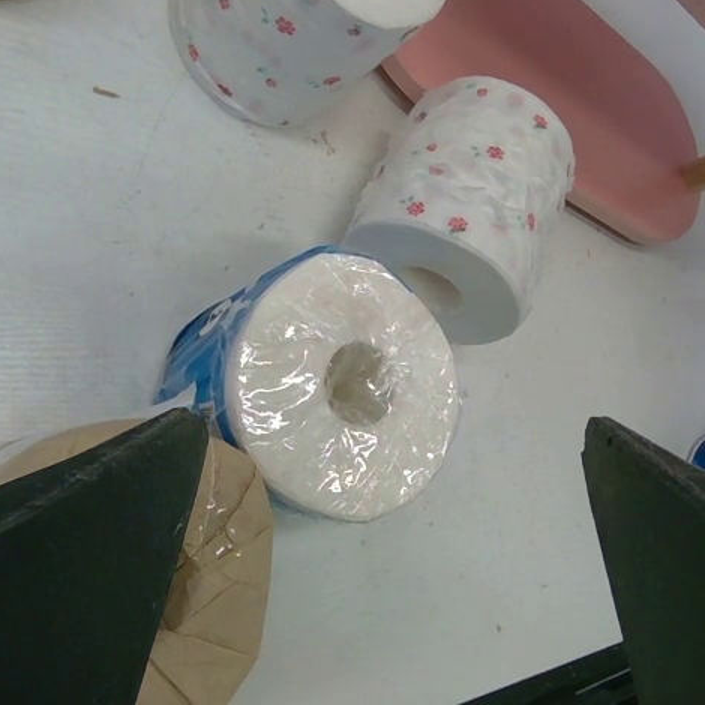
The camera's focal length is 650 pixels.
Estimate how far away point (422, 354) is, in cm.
28.8
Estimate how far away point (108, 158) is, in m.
0.32
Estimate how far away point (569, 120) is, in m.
0.51
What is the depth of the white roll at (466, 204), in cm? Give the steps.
Physical size ~ 9.7 cm
Opposite edges: (382, 162), (541, 242)
Apparent size = sqrt((541 - 382)**2 + (242 - 162)**2) = 178 px
Distance from the camera = focal length * physical size / apparent size = 650 * 9.7 / 178 = 35.4 cm
